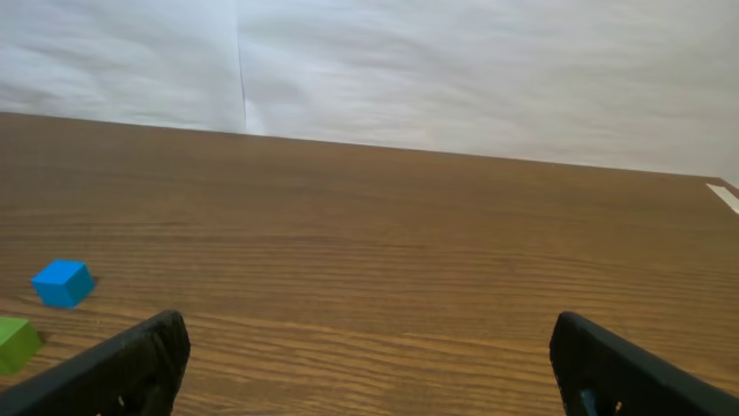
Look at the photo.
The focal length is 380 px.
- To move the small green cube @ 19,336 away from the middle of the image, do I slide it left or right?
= left
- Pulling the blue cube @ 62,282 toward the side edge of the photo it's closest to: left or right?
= left
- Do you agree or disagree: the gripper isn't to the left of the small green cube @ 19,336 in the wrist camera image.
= agree
